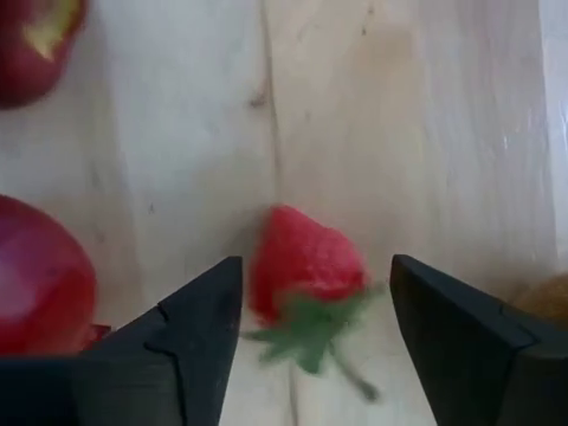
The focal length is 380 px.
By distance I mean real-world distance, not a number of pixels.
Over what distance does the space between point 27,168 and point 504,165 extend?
0.145 m

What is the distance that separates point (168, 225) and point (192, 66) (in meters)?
0.047

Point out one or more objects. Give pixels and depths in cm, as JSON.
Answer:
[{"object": "strawberry", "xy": [303, 278], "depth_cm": 9.7}]

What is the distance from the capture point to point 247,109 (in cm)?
11.4

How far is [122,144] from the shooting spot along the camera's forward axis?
11.1 centimetres

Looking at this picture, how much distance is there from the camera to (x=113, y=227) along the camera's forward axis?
112 mm

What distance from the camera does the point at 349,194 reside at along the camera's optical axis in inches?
4.67

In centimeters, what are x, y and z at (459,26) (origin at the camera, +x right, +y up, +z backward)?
(5.5, 5.8, -11.9)

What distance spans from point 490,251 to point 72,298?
122mm

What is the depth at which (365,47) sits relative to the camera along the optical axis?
4.58 inches

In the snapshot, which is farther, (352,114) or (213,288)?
(352,114)

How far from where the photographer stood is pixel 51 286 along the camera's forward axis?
0.085 m

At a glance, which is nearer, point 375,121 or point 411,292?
point 411,292

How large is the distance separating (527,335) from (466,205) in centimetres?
6.7

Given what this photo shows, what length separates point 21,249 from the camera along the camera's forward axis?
3.28 inches

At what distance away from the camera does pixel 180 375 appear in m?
0.062

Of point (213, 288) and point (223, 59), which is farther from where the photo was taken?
point (223, 59)

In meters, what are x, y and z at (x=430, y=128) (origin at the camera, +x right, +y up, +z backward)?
(0.046, 0.027, -0.120)
